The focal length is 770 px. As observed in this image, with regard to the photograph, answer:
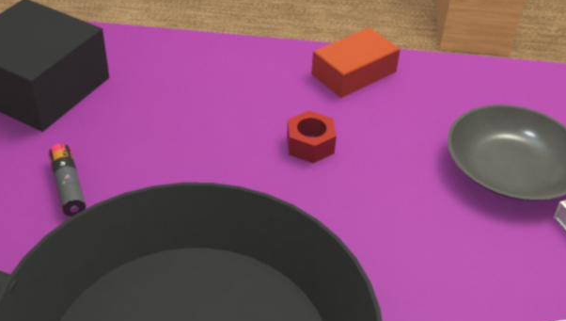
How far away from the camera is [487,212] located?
60.7 cm

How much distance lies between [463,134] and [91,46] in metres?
0.33

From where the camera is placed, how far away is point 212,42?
0.76 m

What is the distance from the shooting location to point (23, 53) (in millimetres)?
640

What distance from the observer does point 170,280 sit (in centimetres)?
54.3

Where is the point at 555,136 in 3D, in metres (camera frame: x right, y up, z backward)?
(0.230, 0.020, -0.655)

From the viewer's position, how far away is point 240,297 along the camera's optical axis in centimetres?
53.4

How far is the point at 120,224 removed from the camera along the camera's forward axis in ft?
1.79

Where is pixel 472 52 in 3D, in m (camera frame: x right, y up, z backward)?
(0.491, 0.280, -2.002)

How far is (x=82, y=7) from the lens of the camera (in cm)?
209.3

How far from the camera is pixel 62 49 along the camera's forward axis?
2.118 feet

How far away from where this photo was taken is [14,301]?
48.5 cm

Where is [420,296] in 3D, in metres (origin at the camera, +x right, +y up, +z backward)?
(0.097, -0.096, -0.546)

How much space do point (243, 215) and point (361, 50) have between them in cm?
23.1
